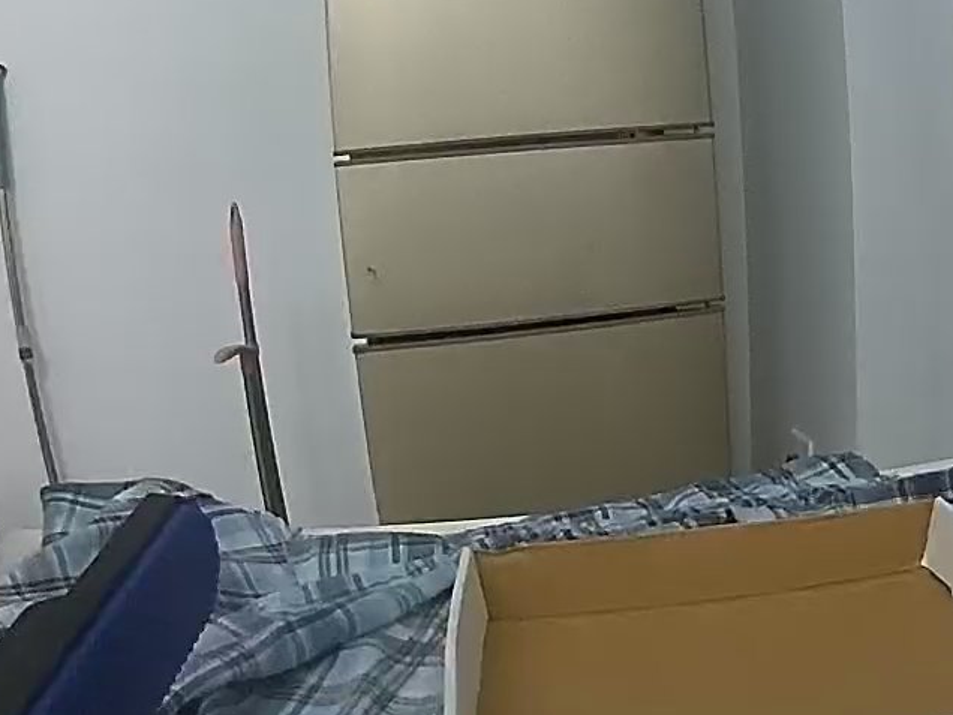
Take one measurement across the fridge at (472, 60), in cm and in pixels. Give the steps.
True size ≈ 50.8 cm
Endpoints: (331, 72), (703, 42)
Size in the image = √((703 - 331)² + (72 - 42)²) = 373 px
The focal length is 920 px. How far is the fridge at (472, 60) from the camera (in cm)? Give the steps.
Distance from the camera = focal length · true size / size in the image = 920 · 50.8 / 373 = 125.3 cm
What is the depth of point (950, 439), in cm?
151.2
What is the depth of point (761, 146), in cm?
175.1
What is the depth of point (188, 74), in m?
1.565
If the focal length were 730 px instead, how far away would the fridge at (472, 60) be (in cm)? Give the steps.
Distance from the camera = focal length · true size / size in the image = 730 · 50.8 / 373 = 99.4 cm
